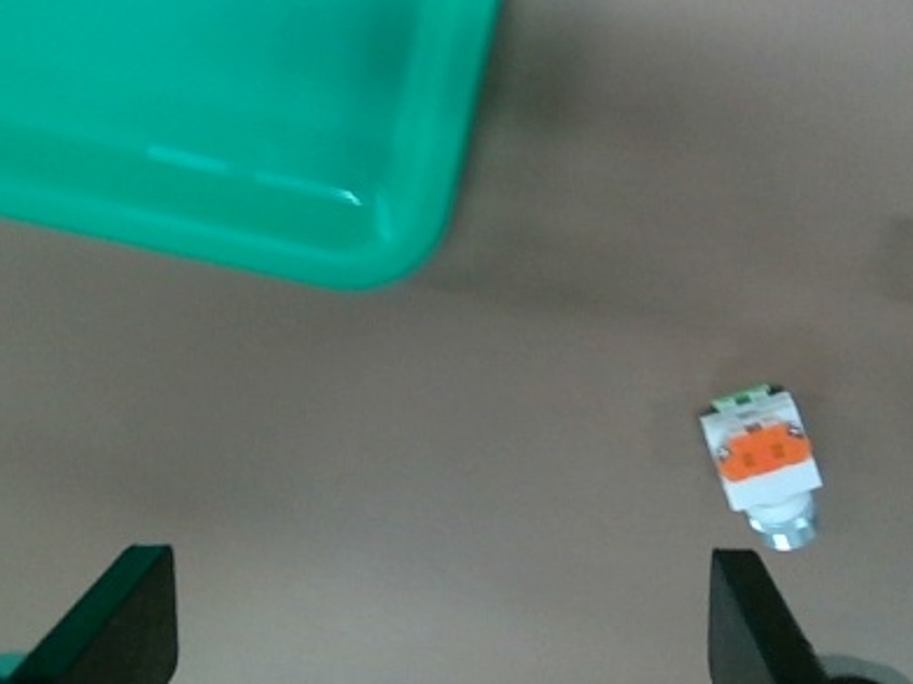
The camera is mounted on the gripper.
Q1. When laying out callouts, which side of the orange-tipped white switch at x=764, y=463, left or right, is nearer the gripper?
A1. Left.

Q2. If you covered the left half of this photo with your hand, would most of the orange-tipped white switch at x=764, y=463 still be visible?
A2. Yes.

